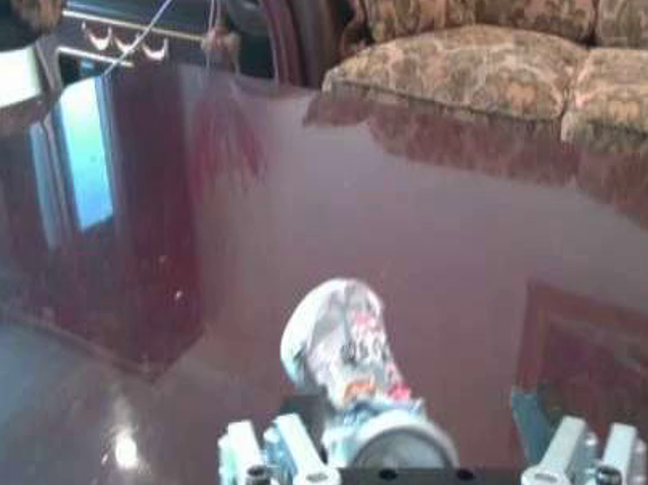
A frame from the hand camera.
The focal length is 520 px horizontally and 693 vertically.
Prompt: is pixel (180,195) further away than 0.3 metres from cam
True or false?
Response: true

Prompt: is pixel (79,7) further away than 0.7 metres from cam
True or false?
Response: true

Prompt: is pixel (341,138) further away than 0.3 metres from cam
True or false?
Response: true

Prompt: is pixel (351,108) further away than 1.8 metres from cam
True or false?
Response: false

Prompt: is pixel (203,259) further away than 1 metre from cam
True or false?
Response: false

